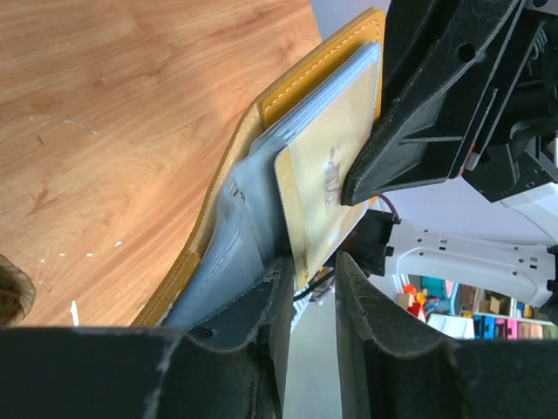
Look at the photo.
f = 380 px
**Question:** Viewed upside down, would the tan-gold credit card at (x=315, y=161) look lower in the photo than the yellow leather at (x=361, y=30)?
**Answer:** No.

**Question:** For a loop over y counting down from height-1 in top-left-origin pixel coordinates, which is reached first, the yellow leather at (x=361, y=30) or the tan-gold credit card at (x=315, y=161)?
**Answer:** The tan-gold credit card.

